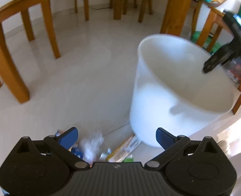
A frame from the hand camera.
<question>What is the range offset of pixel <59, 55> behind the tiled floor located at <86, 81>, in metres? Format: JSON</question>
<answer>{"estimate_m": 0.084}</answer>
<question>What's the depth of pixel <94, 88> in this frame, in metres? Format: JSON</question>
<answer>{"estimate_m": 0.489}</answer>
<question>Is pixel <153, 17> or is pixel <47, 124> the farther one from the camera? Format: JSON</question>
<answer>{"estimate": "pixel <153, 17>"}</answer>
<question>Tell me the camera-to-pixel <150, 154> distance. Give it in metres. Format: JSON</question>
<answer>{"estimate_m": 0.352}</answer>
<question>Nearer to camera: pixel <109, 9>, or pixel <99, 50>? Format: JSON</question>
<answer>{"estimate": "pixel <99, 50>"}</answer>
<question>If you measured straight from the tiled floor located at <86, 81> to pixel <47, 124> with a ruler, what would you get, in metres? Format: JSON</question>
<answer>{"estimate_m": 0.241}</answer>
